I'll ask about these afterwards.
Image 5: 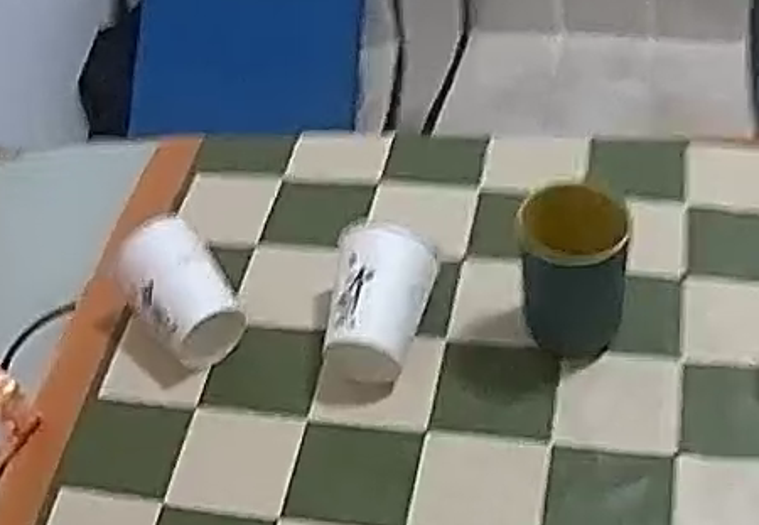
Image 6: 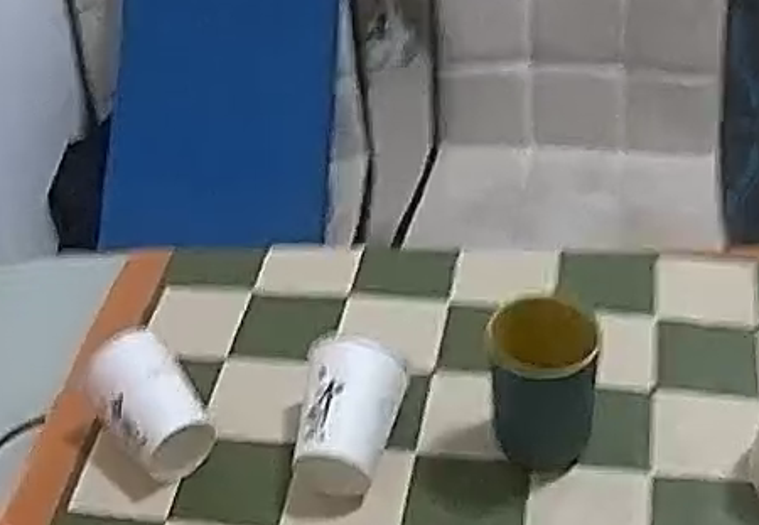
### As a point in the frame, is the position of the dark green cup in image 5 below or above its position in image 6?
Above.

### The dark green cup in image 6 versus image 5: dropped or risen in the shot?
Dropped.

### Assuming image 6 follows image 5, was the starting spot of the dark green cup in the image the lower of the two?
No.

